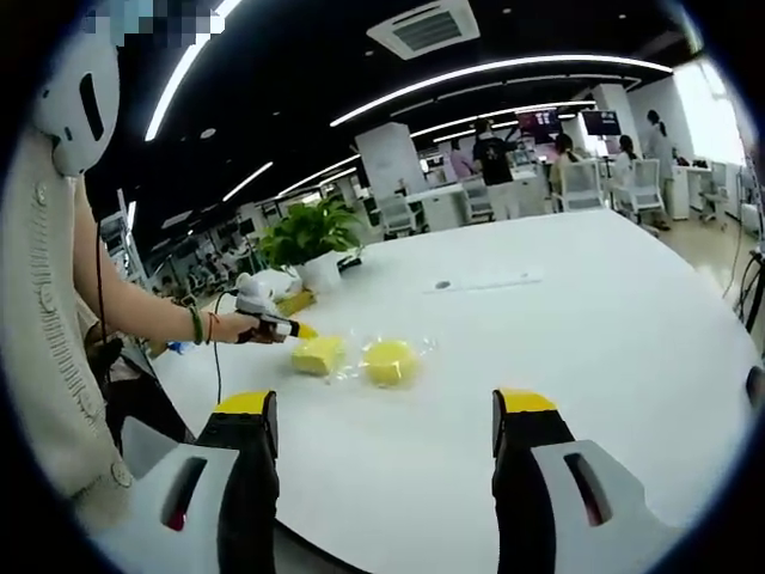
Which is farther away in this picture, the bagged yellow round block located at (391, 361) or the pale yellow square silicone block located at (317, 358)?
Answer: pale yellow square silicone block
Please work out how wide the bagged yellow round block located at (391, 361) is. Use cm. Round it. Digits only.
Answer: 8
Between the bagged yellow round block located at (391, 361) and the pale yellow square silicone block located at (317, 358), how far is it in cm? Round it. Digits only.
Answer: 15
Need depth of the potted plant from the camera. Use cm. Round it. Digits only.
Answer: 73
